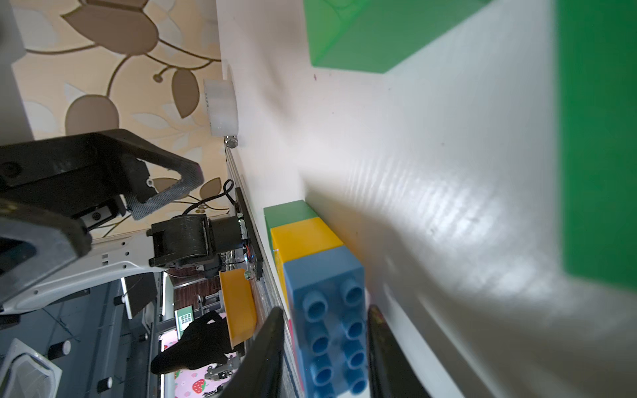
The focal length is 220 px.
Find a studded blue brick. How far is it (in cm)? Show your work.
Location: (326, 275)
Edges: (294, 328), (365, 318)
Size in pixels = √((365 − 294)² + (328 − 318)²) = 72 px
Physical size ≈ 2.8 cm
Depth = focal length × physical size / size in pixels = 220 × 2.8 / 72 = 8.6 cm
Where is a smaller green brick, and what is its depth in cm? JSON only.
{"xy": [293, 212], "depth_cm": 14.0}
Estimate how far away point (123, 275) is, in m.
0.375
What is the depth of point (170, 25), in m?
0.495
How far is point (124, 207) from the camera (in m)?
0.203
